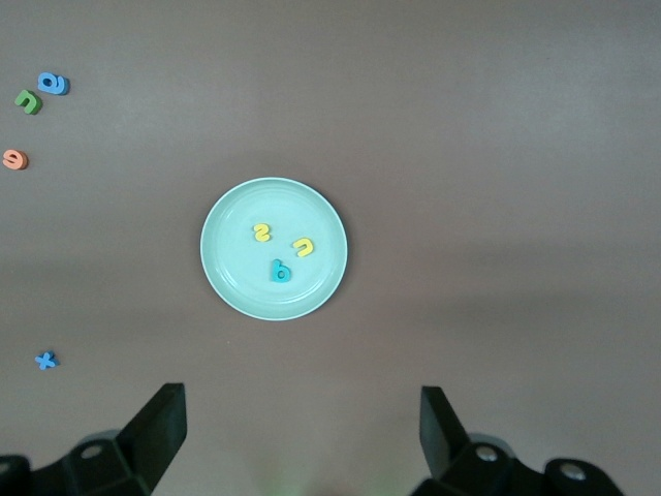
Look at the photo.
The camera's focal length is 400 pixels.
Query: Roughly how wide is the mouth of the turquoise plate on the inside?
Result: 187 mm.
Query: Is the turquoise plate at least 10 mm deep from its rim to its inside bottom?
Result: Yes.
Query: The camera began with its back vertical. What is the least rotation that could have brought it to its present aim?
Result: 78 degrees.
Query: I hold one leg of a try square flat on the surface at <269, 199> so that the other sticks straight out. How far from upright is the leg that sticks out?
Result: 10 degrees.
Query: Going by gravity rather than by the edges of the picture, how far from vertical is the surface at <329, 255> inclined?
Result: 72 degrees.
